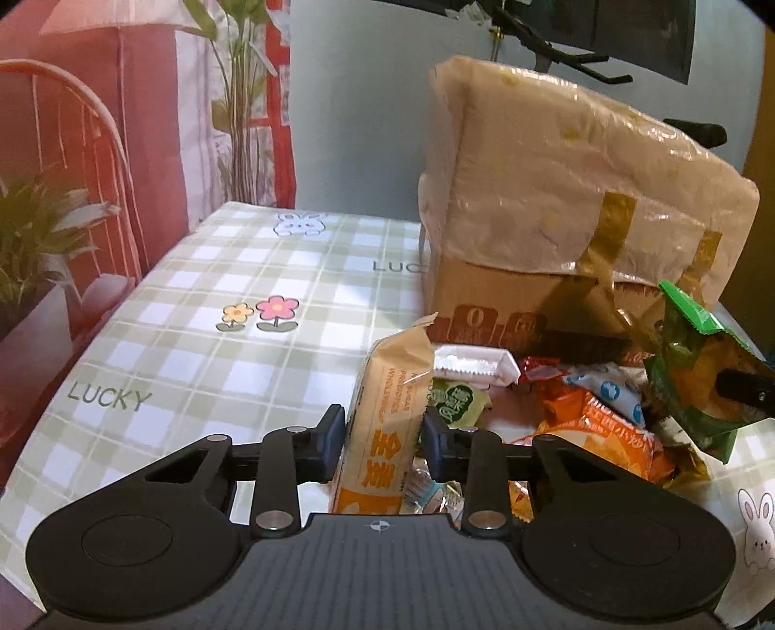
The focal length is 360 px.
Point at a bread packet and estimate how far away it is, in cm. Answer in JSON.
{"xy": [391, 392], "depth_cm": 12.8}
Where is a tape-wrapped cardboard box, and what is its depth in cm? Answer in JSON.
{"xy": [561, 202], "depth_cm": 20.4}
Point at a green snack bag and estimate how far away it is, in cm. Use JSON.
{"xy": [458, 403], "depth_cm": 23.7}
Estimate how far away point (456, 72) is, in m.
0.175
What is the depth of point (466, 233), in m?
0.230
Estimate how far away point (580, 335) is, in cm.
27.4
